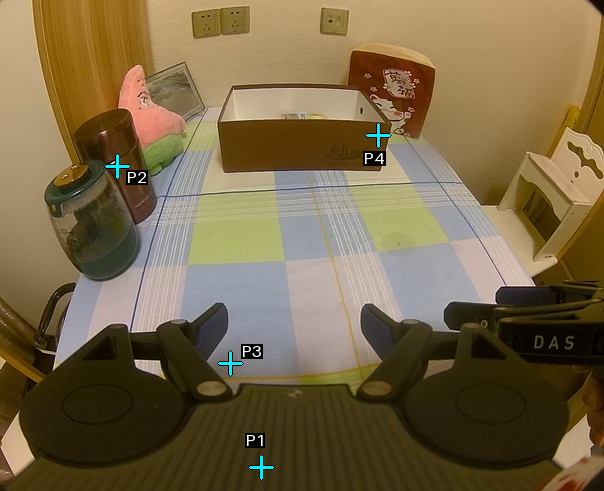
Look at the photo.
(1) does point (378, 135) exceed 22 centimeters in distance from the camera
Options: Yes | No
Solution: Yes
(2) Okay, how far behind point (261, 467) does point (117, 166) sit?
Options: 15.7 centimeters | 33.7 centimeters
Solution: 33.7 centimeters
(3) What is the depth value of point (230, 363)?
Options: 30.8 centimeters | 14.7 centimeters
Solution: 30.8 centimeters
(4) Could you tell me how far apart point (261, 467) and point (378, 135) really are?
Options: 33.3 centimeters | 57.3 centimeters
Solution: 57.3 centimeters
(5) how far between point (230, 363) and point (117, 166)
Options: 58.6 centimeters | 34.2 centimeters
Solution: 34.2 centimeters
